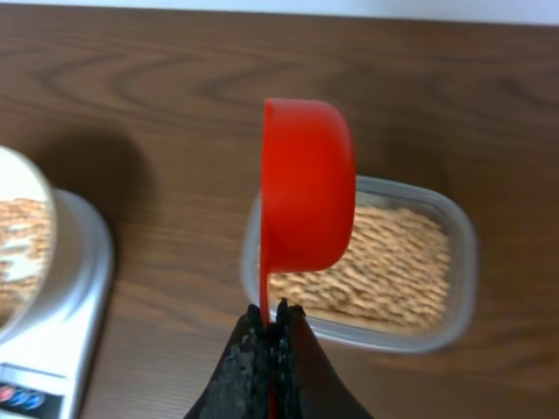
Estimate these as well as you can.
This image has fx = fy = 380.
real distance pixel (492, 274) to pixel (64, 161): 43.2 cm
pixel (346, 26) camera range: 41.5 cm
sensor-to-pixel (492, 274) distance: 33.6 cm
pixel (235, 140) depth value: 38.6 cm
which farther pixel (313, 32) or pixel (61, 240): pixel (313, 32)
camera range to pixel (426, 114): 38.1 cm
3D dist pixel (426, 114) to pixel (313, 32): 15.2 cm
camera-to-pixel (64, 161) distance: 39.2 cm
